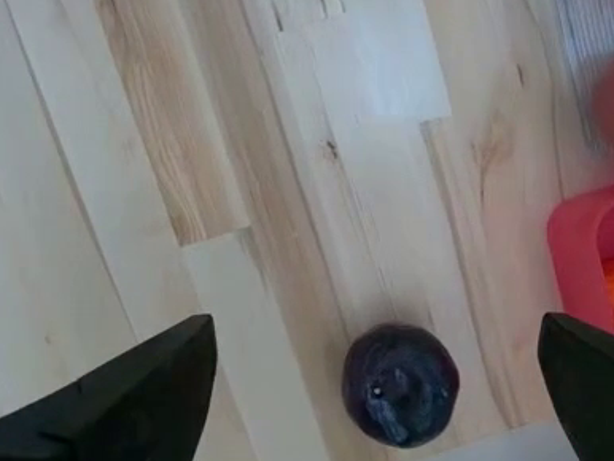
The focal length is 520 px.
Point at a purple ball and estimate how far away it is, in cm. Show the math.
Pixel: (400, 383)
Endpoints: (400, 325), (400, 447)
Span in the image = 447 - 325 = 122 px
Physical span: about 6.4 cm
Distance = focal length * physical span / span in the image = 520 * 6.4 / 122 = 27.3 cm
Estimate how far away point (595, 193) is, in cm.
29.3
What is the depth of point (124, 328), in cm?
30.7
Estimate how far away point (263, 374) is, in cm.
31.7
